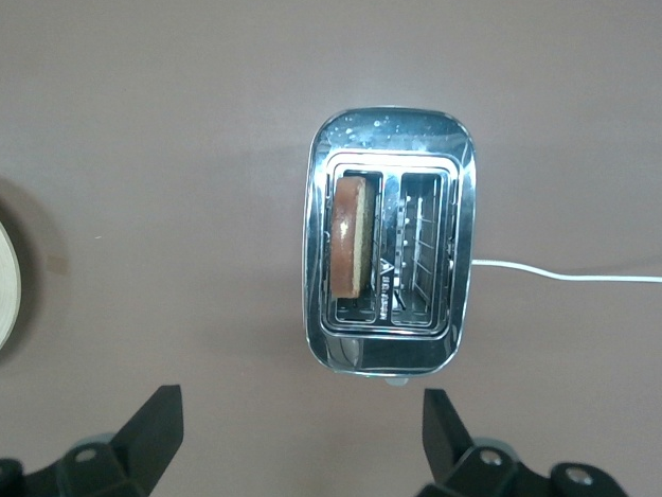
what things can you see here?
toaster, bread slice, white cord, part of a round white object, gripper fingers

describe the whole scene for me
a shiny silver two-slot toaster sits on a plain beige-grey surface, with a piece of bread in its left slot and the right slot empty. a white cord runs off to the right, and the edge of a round white object shows at the left. two black gripper fingers poke in from the bottom.

Which has the larger distance to the camera, the toaster seen at 389,242 or the spot at 522,163?
the spot at 522,163

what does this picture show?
it's a top-down view of a shiny metal toaster with one slice of bread in it, seen from above a black gripper.

